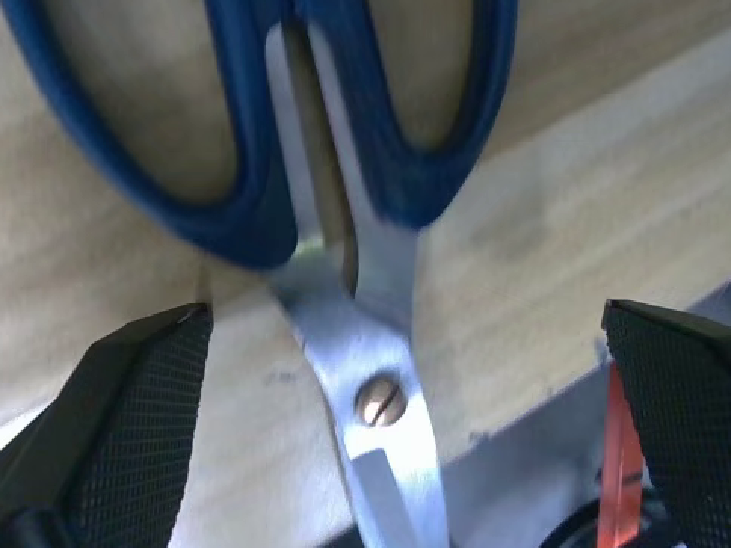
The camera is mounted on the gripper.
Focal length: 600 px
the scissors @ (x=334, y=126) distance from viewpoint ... 4.2 inches
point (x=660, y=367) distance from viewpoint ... 3.4 inches
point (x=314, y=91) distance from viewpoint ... 4.2 inches
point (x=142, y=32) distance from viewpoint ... 3.9 inches
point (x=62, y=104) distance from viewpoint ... 3.5 inches
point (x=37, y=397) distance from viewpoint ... 4.2 inches
